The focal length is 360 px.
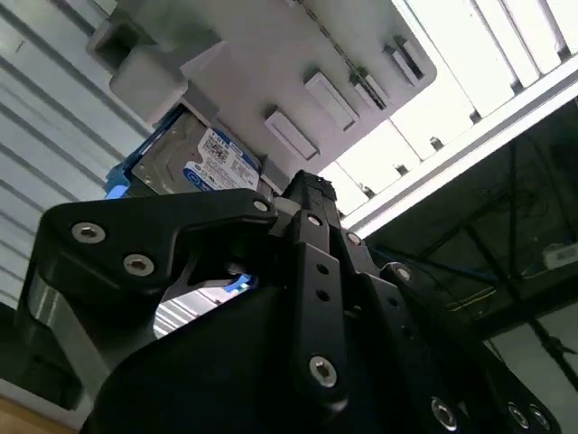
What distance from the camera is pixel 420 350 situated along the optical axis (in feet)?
0.26

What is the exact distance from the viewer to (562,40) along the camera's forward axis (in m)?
0.29

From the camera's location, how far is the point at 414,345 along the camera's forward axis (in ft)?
0.26

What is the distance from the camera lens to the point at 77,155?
35.7 cm

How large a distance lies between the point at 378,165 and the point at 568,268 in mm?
1510

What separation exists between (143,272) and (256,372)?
0.03m

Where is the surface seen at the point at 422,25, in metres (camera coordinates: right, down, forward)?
(0.110, -0.154, 0.289)

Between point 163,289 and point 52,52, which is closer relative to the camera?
point 163,289

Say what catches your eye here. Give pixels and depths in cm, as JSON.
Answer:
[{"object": "disk", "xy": [194, 163], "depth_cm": 24.6}]

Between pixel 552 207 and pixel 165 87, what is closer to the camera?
pixel 165 87

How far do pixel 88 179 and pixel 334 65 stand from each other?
0.27 meters

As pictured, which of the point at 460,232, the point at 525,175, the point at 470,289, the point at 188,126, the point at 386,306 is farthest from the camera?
the point at 470,289

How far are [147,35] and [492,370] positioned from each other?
318 mm

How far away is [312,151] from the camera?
1.092ft

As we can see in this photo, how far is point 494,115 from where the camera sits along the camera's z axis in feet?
1.07

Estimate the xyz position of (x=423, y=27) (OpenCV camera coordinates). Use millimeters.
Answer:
(111, -153, 290)

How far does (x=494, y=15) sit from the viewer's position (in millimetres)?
284

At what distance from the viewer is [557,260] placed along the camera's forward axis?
4.572 ft
